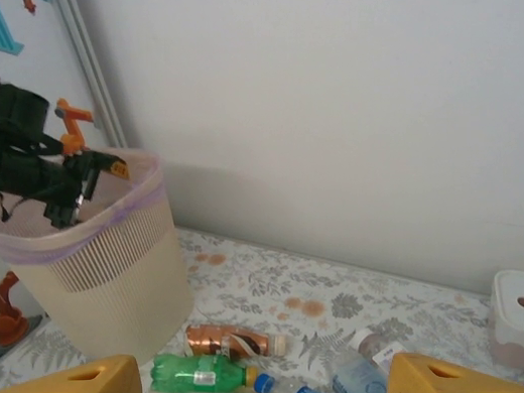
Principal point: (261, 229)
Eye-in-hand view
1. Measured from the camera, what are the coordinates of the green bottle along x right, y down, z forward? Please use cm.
-12.7, 21.5, 59.0
